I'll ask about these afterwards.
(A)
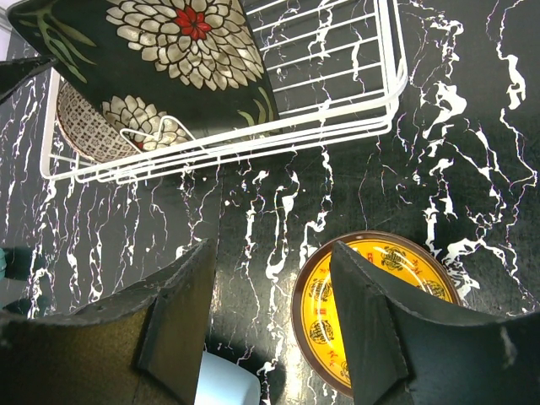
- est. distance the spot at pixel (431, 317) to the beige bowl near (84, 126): 43.5 cm.
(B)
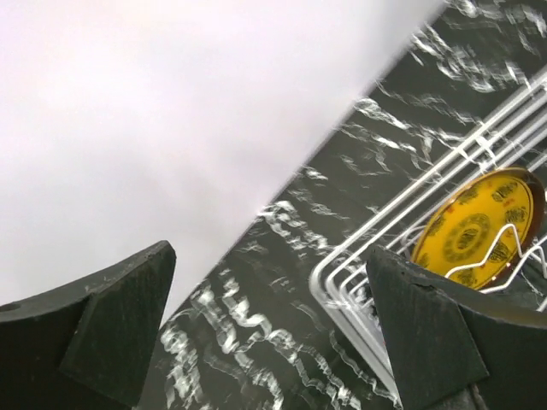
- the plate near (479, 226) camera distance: 31.4 cm.
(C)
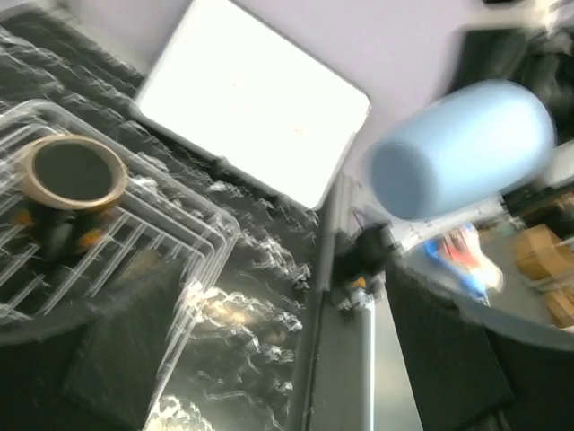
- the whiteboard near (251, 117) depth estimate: 71.1 cm.
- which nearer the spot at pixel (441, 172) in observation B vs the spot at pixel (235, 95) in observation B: The spot at pixel (235, 95) in observation B.
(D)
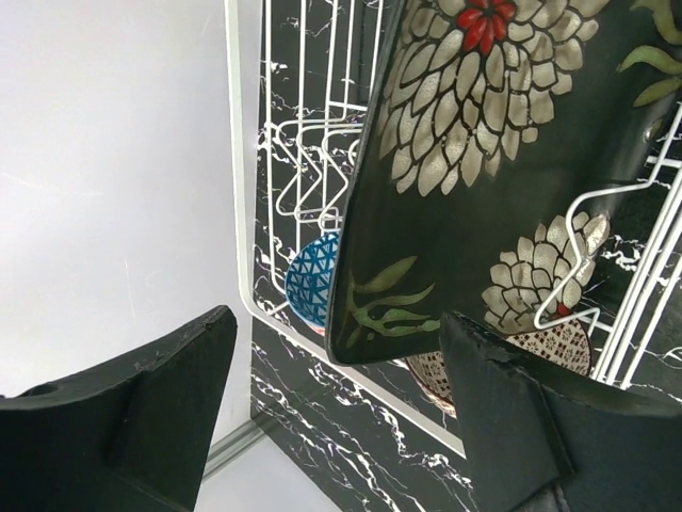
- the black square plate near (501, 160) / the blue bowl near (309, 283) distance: 19.5 cm.
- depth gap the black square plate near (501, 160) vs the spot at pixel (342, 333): 2.9 cm.
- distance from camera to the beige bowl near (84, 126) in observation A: 39.5 cm.
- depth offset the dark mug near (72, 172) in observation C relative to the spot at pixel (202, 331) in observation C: -12.5 cm.
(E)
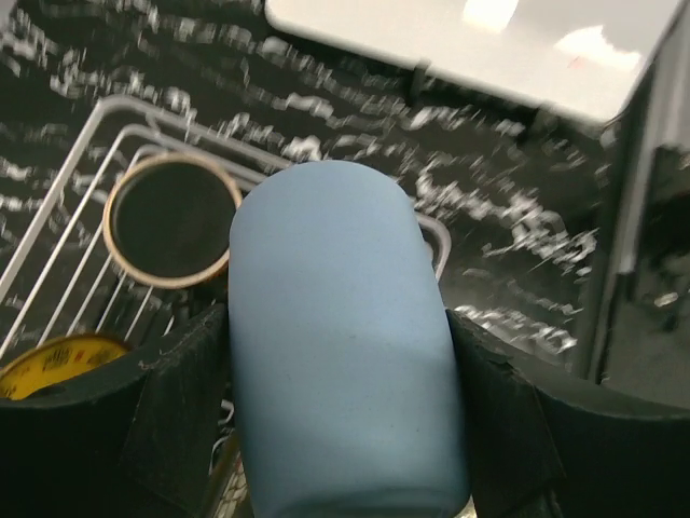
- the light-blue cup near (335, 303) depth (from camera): 10.8 cm.
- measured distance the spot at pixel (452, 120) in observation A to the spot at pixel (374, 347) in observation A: 29.2 cm.
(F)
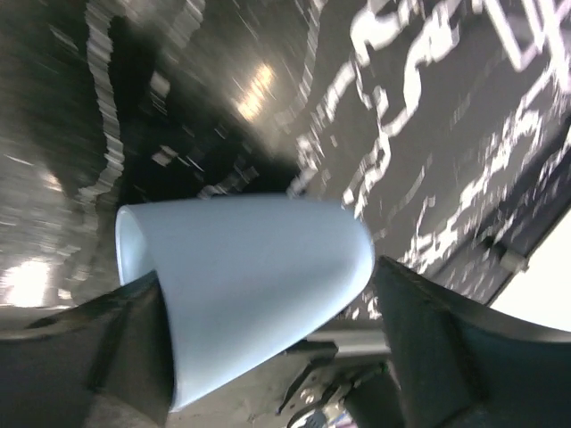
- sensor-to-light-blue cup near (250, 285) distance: 11.7 cm.
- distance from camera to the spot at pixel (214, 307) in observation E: 13.7 cm.
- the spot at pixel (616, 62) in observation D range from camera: 20.0 cm.
